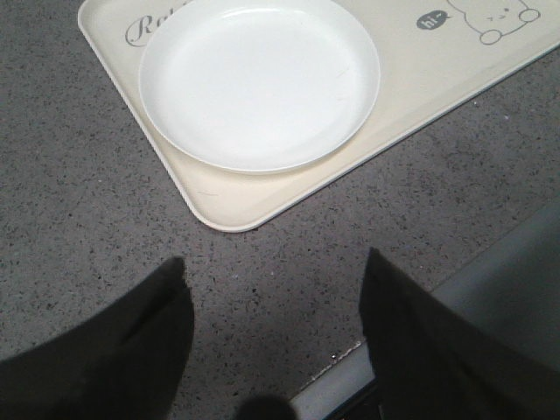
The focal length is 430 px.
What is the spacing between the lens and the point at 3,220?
0.300 metres

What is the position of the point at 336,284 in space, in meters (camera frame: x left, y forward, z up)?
(-0.036, 0.275, -0.060)

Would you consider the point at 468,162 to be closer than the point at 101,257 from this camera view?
No

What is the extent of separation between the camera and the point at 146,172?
31.5cm

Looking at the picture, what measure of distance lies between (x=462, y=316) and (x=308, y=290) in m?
0.094

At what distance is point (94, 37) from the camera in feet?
1.217

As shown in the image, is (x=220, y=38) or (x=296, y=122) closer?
(x=296, y=122)

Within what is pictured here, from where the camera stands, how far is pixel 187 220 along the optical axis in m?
0.297

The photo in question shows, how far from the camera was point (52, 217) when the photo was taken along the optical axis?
0.985ft

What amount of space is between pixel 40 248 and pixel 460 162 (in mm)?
299

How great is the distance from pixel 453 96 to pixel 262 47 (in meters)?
0.160

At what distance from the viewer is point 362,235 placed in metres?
0.290

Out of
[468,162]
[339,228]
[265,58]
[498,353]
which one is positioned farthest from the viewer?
[265,58]

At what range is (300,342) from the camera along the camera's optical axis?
0.851ft

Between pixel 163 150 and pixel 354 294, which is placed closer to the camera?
pixel 354 294

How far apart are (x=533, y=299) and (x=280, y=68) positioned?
24.4cm

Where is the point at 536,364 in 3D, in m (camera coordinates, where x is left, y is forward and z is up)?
(-0.042, 0.071, -0.028)

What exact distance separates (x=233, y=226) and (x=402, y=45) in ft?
0.697

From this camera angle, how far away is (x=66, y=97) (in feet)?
1.141

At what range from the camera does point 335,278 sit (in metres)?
0.277

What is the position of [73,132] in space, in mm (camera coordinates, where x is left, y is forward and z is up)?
(160, 332, 45)

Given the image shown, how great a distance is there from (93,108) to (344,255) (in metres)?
0.226

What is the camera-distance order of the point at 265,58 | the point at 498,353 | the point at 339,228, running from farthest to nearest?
the point at 265,58
the point at 339,228
the point at 498,353
